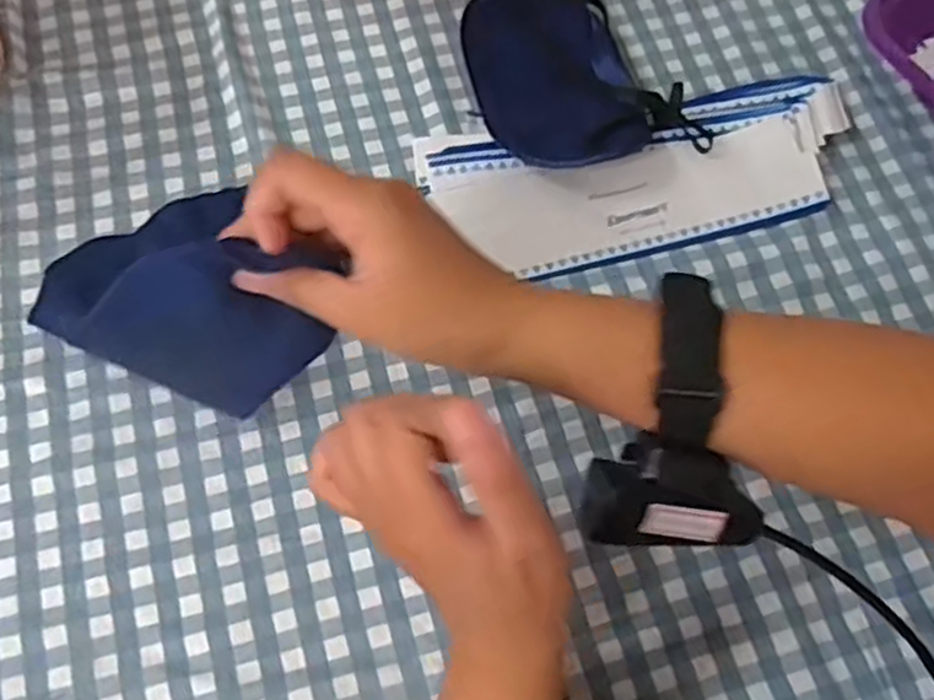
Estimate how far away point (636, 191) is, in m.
0.490
